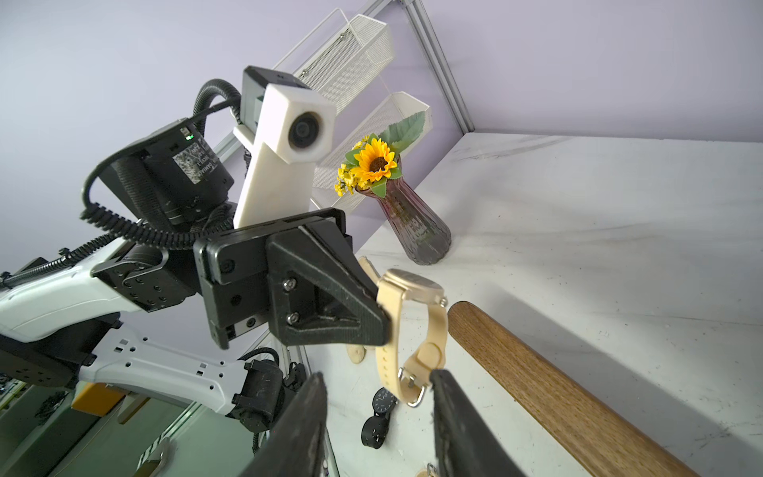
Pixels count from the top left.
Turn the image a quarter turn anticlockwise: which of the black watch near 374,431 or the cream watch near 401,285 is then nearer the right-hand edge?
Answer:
the black watch
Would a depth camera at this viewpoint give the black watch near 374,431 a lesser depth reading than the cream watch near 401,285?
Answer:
no
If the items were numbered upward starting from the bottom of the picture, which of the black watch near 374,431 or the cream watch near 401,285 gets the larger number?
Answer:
the cream watch
